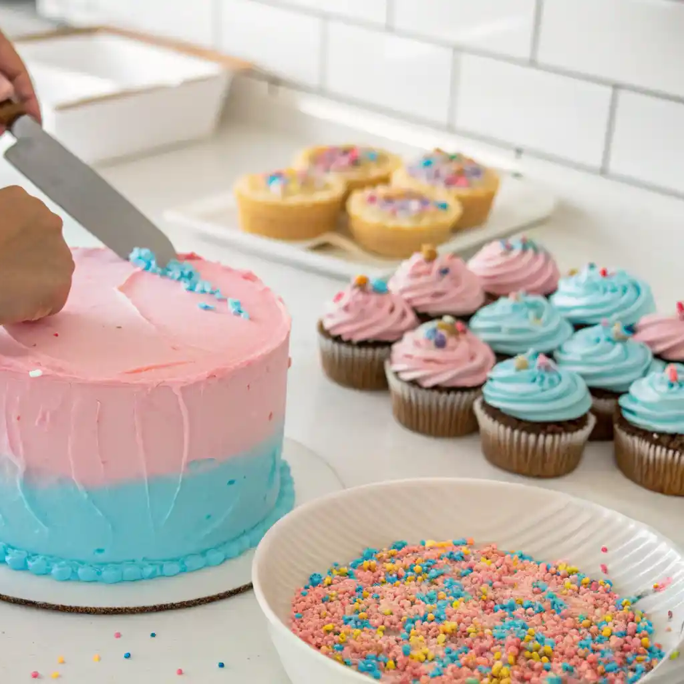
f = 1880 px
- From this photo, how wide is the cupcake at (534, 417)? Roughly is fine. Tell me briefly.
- My estimate is 7 cm.
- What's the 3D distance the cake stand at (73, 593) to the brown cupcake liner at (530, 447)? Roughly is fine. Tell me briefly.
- I get 29 cm.
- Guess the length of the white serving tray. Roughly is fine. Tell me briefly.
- Estimated 29 cm.
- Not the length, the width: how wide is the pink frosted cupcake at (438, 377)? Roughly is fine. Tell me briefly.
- 7 cm, roughly.
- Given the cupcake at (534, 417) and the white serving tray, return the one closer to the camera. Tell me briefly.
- Looks like the cupcake.
